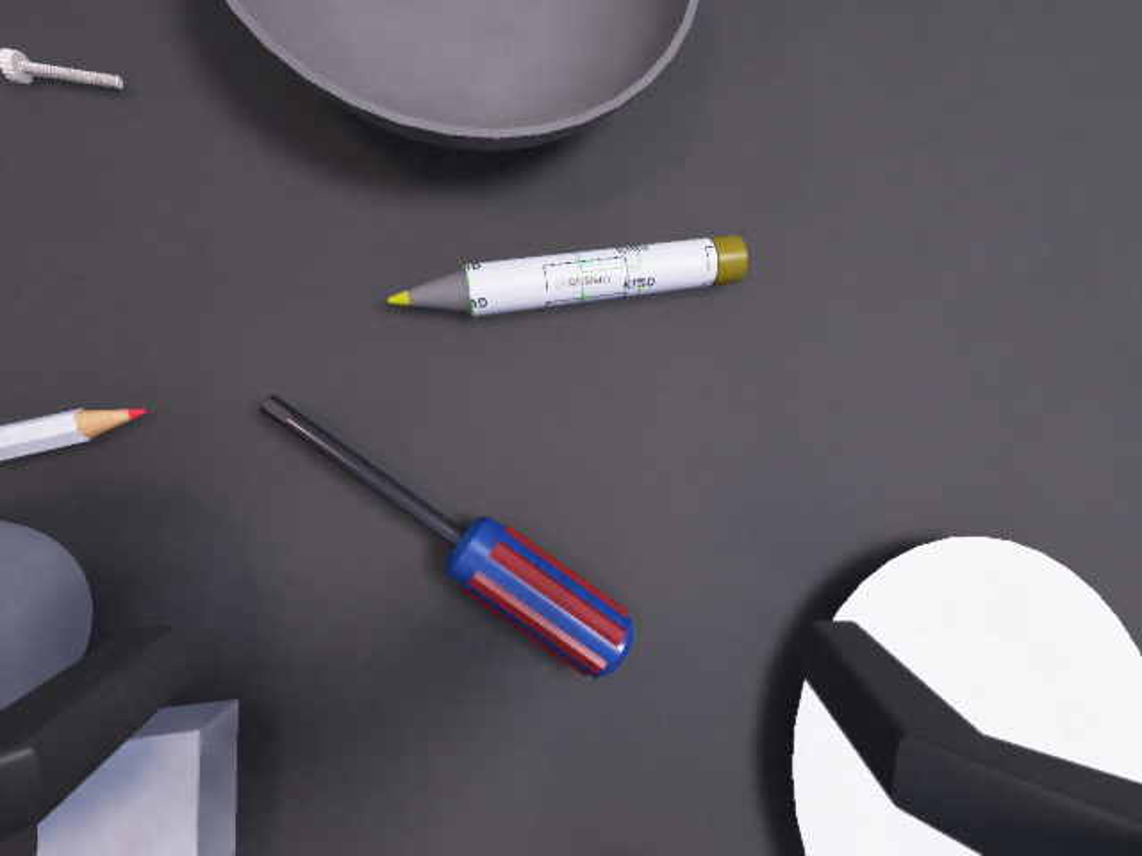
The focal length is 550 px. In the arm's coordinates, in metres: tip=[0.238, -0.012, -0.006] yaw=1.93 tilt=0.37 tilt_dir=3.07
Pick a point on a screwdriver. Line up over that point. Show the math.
Screwdriver: pixel (495, 566)
Where the gripper would land: (483, 587)
Gap right in the image ≈ 0.003 m
Gap up in the image ≈ 0.006 m
Image right, in the arm's axes = (cos(yaw), sin(yaw)) = (cos(1.93), sin(1.93)) = (-0.352, 0.936)
Image up, in the arm's axes = (-sin(yaw), cos(yaw)) = (-0.936, -0.352)
Move = gap right * image right + gap up * image up = 0.003 * (-0.352, 0.936) + 0.006 * (-0.936, -0.352) = (-0.007, 0.001) m
Goal = tip + move = (0.238, -0.012) + (-0.007, 0.001) = (0.231, -0.011) m
Distance to move = sqrt((-0.007)^2 + 0.001^2) = 0.007 m
Lined up to begin with (within 0.02 m)? 0.007 < 0.02, so yes
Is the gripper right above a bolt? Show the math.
Bolt: pixel (29, 70)
Where the gripper would land: (483, 587)
Gap right in the image ≈ -0.155 m
Gap up in the image ≈ 0.170 m
Image right, in the arm's axes = (cos(yaw), sin(yaw)) = (cos(1.93), sin(1.93)) = (-0.352, 0.936)
Image up, in the arm's axes = (-sin(yaw), cos(yaw)) = (-0.936, -0.352)
Move = gap right * image right + gap up * image up = -0.155 * (-0.352, 0.936) + 0.170 * (-0.936, -0.352) = (-0.105, -0.205) m
Goal = tip + move = (0.238, -0.012) + (-0.105, -0.205) = (0.133, -0.217) m
Distance to move = sqrt((-0.105)^2 + (-0.205)^2) = 0.230 m
Lined up (within 0.02 m)? 0.230 >= 0.02, so no
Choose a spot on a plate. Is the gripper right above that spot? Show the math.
Plate: pixel (991, 666)
Where the gripper would land: (483, 587)
Gap right in the image ≈ 0.203 m
Gap up in the image ≈ -0.039 m
Image right, in the arm's axes = (cos(yaw), sin(yaw)) = (cos(1.93), sin(1.93)) = (-0.352, 0.936)
Image up, in the arm's axes = (-sin(yaw), cos(yaw)) = (-0.936, -0.352)
Move = gap right * image right + gap up * image up = 0.203 * (-0.352, 0.936) + (-0.039) * (-0.936, -0.352) = (-0.035, 0.204) m
Goal = tip + move = (0.238, -0.012) + (-0.035, 0.204) = (0.203, 0.192) m
Distance to move = sqrt((-0.035)^2 + 0.204^2) = 0.207 m
Lined up (within 0.02 m)? 0.207 >= 0.02, so no
